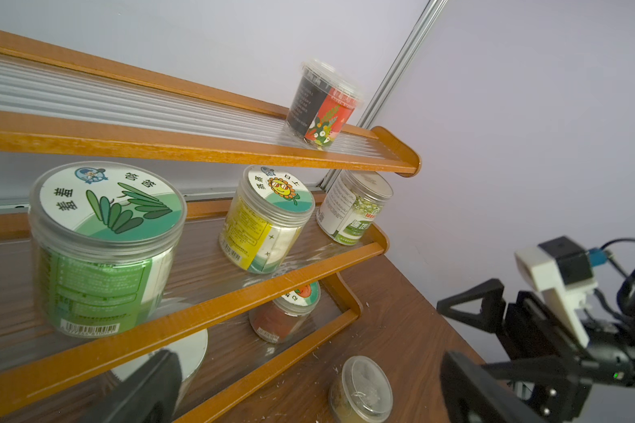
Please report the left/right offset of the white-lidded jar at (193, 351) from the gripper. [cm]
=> Should be 10.2 centimeters to the left.
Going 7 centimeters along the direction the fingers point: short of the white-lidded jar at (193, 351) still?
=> yes
